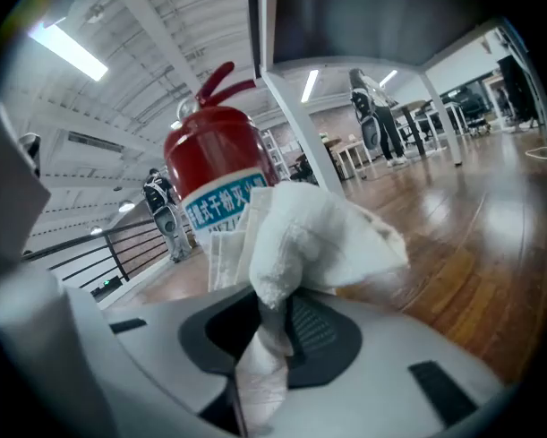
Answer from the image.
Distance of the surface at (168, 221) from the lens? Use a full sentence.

The z-distance from the camera to the surface at (168, 221) is 69.2 inches.

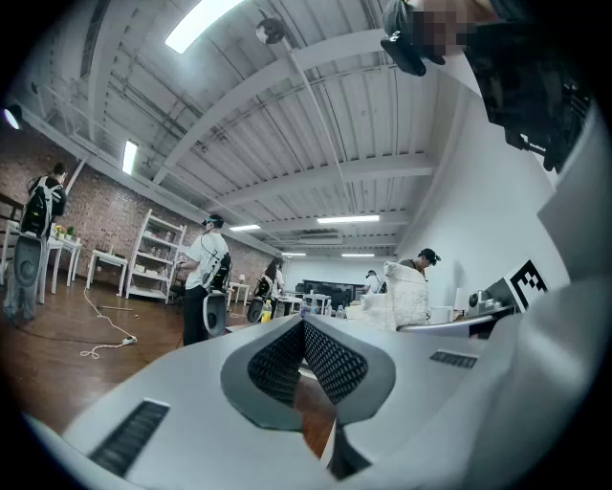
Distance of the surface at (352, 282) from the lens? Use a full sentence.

The z-distance from the camera to the surface at (352, 282) is 188.8 inches.

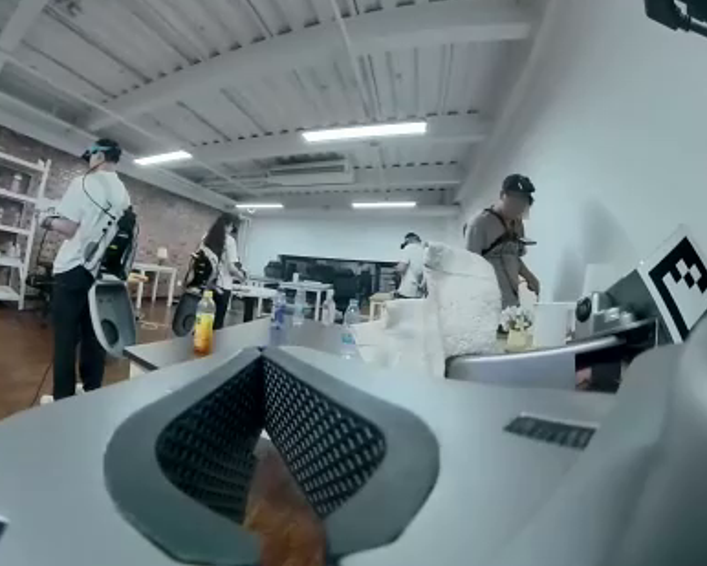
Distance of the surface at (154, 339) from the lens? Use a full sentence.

The z-distance from the camera to the surface at (154, 339) is 110.2 inches.

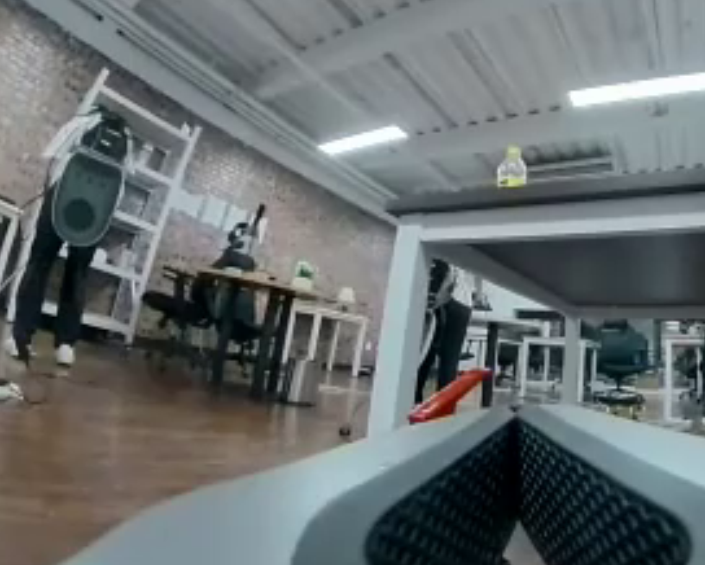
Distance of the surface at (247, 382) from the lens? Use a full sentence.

The z-distance from the camera to the surface at (247, 382) is 134.9 inches.

